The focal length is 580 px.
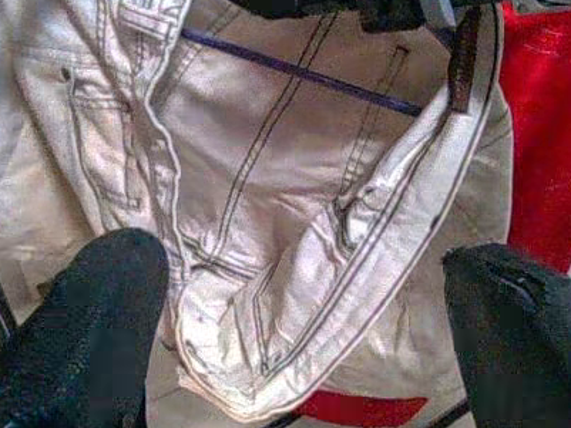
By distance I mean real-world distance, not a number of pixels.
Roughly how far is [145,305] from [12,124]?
0.372 meters

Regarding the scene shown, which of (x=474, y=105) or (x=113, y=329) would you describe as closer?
(x=113, y=329)

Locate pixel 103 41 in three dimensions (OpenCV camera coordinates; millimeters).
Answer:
(-108, -102, 338)

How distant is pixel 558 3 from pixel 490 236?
17.5 cm

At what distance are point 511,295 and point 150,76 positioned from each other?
0.955ft

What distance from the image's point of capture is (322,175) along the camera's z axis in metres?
0.391

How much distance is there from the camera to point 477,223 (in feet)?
1.249

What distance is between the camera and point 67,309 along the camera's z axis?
69mm

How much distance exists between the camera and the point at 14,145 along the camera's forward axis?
1.357 ft

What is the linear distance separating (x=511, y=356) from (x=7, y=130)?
40.9 centimetres

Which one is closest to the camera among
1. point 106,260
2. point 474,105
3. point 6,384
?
point 6,384

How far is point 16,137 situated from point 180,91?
12.7 cm

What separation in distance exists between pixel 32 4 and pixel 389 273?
273 millimetres

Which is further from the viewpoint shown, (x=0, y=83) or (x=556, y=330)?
(x=0, y=83)

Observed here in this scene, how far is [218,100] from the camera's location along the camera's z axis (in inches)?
15.34

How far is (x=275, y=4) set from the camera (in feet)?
0.950

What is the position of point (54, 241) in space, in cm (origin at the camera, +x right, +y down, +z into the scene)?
(-17.9, 2.1, 44.4)

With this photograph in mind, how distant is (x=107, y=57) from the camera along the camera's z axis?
341 mm

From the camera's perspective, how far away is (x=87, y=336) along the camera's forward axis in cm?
6.7

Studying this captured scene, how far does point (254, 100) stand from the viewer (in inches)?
15.16

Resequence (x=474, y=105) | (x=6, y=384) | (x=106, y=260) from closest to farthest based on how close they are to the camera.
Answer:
(x=6, y=384) < (x=106, y=260) < (x=474, y=105)

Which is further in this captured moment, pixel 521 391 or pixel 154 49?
pixel 154 49

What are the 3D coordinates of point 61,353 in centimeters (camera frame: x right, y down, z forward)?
(-2.5, 1.6, 6.4)
